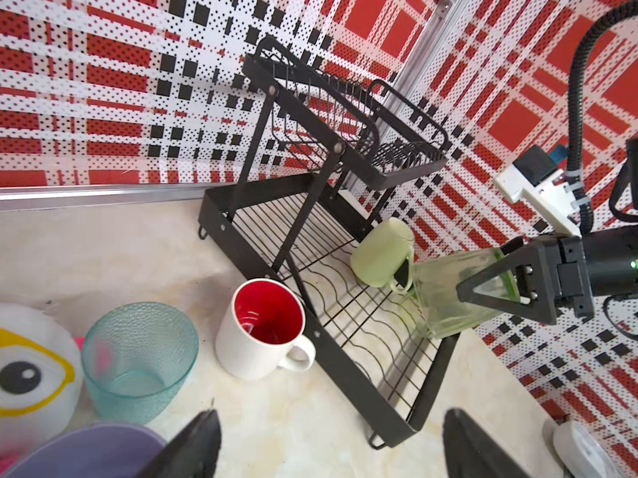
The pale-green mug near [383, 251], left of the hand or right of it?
Going by the photo, right.

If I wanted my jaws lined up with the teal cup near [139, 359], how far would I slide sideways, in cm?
Estimate: 18.7 centimeters to the left.

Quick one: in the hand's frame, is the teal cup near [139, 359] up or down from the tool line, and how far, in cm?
The TCP, moving up or down in the gripper's frame to center on the teal cup near [139, 359], needs to go 12.4 centimeters down.

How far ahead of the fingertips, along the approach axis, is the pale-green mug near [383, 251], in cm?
39.3 centimeters ahead.

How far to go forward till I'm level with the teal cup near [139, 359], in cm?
Approximately 15.3 centimeters.

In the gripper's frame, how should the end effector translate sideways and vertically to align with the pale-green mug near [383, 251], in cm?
It's 9.2 centimeters to the right and 12.9 centimeters down.

